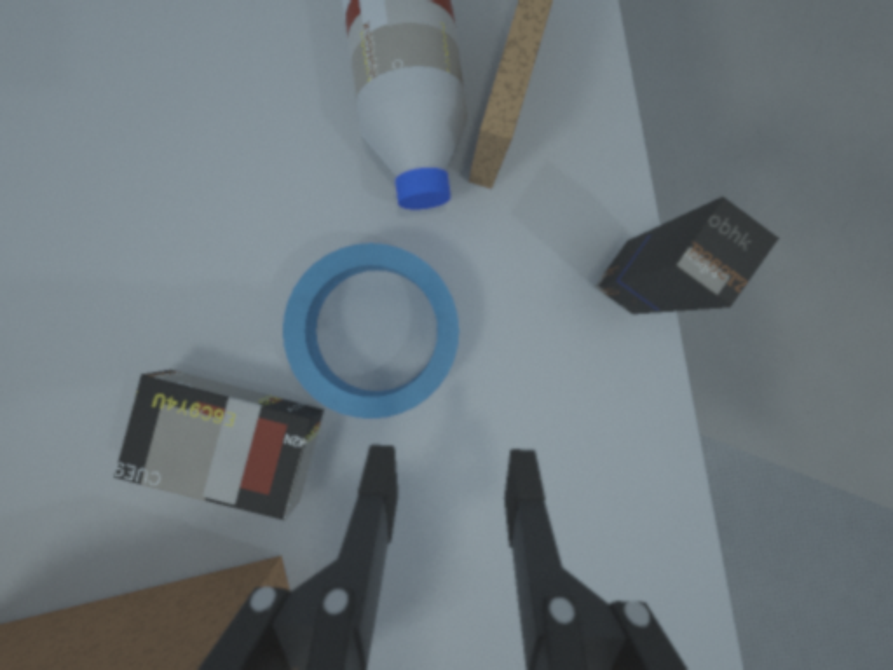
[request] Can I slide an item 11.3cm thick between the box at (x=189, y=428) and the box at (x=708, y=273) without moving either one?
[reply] yes
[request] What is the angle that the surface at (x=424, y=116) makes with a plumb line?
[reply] 56°
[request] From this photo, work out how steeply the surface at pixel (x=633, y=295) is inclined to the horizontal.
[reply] 90°
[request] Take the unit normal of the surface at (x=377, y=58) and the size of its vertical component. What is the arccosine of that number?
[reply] 28°
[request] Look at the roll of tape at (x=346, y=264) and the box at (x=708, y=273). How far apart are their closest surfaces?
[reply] 9.0cm
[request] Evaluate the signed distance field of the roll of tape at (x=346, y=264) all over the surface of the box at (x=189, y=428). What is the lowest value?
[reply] 0.9cm
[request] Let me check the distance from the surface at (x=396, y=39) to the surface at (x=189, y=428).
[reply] 23.1cm
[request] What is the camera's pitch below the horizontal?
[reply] 88°
